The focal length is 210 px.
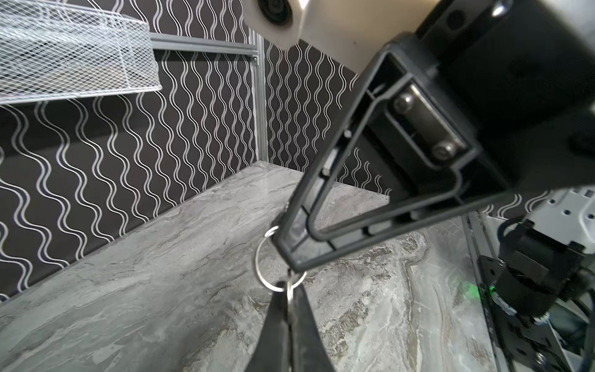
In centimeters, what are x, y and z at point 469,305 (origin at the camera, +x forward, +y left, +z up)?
(36.2, -30.8, -21.4)

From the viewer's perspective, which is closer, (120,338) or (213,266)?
(120,338)

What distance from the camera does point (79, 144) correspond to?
427 mm

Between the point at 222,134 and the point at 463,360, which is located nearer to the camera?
the point at 463,360

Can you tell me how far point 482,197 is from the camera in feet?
0.23

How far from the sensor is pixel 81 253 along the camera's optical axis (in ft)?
1.51

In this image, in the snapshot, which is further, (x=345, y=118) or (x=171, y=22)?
(x=171, y=22)

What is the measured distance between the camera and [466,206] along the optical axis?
72 millimetres

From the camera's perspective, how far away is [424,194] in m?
0.08

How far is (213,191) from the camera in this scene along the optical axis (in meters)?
0.68

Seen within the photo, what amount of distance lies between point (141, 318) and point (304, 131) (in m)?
0.66

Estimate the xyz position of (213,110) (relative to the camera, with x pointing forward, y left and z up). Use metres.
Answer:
(0.689, 0.260, 0.197)

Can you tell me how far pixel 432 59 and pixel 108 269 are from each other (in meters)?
0.57

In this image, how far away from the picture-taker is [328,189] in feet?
0.26

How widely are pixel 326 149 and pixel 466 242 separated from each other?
59.8cm

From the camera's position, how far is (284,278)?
0.40m

